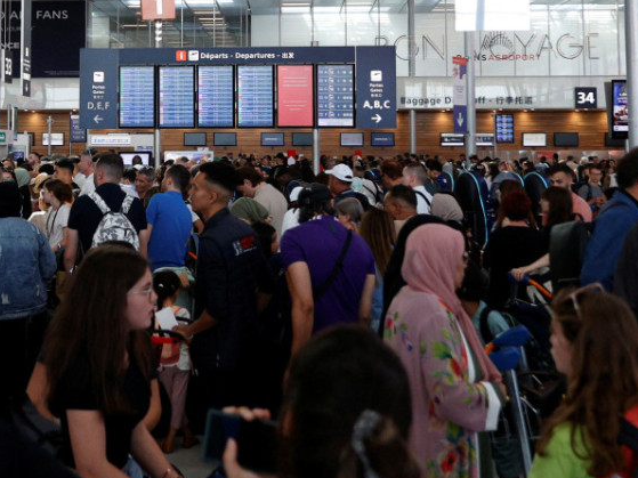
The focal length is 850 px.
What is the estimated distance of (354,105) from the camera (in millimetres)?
12790

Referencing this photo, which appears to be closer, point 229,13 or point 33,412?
point 33,412

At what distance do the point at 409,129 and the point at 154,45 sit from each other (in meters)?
8.74

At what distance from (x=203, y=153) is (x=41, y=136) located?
13060 millimetres

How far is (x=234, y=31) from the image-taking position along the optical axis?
1201 inches

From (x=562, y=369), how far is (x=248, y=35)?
28.9 m

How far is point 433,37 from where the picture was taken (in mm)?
29277

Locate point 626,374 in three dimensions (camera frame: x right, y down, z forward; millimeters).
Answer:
(754, 333, 2208)

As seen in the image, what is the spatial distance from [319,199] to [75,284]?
2.26 m

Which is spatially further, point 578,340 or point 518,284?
point 518,284

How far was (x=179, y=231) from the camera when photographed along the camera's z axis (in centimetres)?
611

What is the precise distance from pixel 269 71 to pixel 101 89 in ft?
8.42

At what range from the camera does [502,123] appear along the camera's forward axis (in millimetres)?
28215

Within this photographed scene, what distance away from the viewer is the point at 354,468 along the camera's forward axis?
1.32m

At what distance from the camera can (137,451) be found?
8.09ft

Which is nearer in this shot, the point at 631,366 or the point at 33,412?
the point at 631,366

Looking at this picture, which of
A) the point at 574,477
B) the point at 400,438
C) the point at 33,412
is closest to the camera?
the point at 400,438

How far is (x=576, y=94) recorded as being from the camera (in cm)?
2635

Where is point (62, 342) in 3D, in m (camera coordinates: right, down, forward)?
(-0.71, 0.29, 2.33)

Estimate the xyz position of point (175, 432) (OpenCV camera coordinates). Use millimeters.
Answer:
(-951, 1273, 5614)

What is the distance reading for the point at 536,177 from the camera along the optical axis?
10789 millimetres

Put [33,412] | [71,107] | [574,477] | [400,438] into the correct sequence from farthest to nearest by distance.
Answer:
1. [71,107]
2. [33,412]
3. [574,477]
4. [400,438]

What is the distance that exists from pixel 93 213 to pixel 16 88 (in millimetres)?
21484
